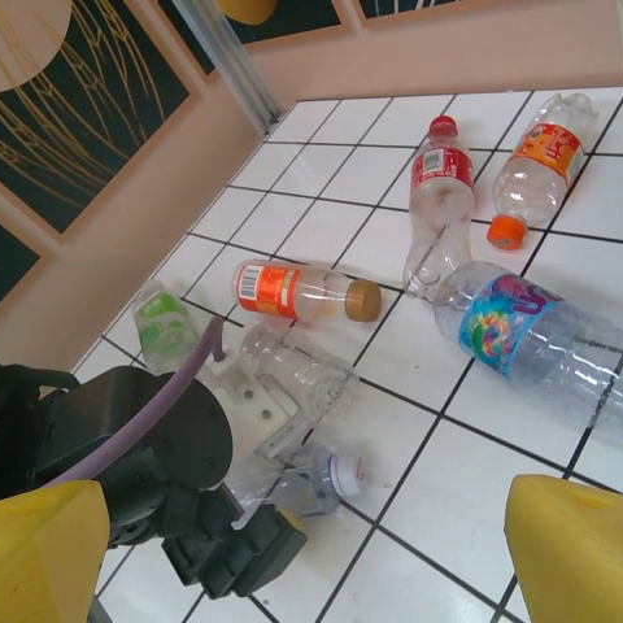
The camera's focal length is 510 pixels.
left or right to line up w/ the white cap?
Right.
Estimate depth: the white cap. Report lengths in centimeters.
39.5 cm.
